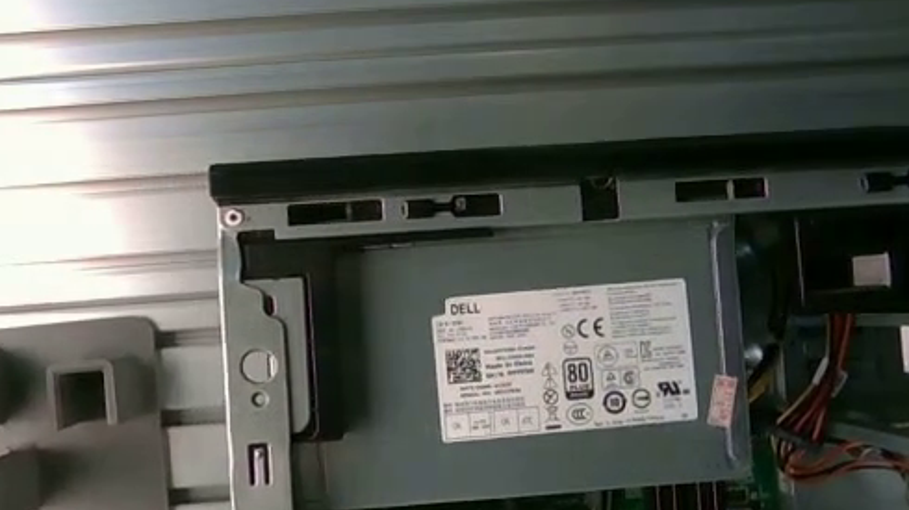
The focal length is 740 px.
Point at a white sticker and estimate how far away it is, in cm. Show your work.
Location: (574, 358)
Edges: (438, 371), (691, 348)
Apparent size = √((691 - 438)² + (371 - 348)²) = 254 px
Real size ≈ 7.7 cm
Depth = focal length · real size / apparent size = 740 · 7.7 / 254 = 22.4 cm
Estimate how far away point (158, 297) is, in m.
0.37
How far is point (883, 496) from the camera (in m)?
0.36
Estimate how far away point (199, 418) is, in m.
0.37
